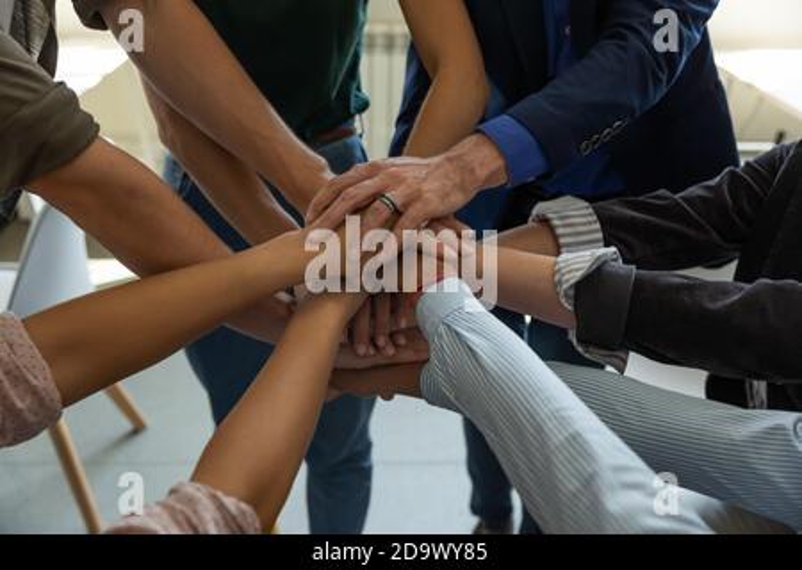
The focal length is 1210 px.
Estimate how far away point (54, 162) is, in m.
1.081
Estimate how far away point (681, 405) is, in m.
1.056
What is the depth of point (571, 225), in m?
1.259
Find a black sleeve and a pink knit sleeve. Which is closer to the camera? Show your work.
Black sleeve: at (692, 218), depth ~ 125.0 cm
Pink knit sleeve: at (193, 515), depth ~ 91.7 cm
Depths: 91.7 < 125.0
Closer: pink knit sleeve
